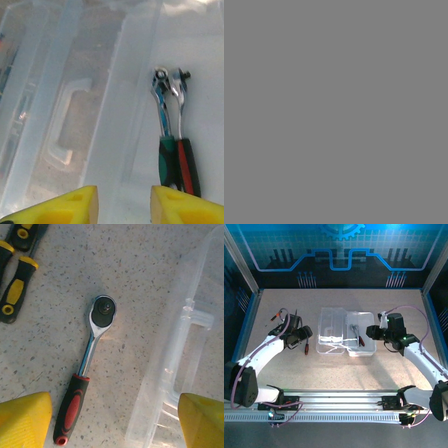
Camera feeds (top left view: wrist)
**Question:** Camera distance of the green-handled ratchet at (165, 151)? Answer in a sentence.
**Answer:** Along the camera's viewing axis, the green-handled ratchet at (165, 151) is 239 mm out.

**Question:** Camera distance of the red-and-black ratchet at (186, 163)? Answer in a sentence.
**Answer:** Along the camera's viewing axis, the red-and-black ratchet at (186, 163) is 224 mm out.

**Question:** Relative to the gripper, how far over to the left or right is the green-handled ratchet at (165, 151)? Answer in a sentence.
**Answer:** Laterally, the green-handled ratchet at (165, 151) lies away from the gripper tips by 45 mm to the right.

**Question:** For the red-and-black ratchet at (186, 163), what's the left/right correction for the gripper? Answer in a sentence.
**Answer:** The horizontal offset in the image from the tool tip to the red-and-black ratchet at (186, 163) is 64 mm to the right.

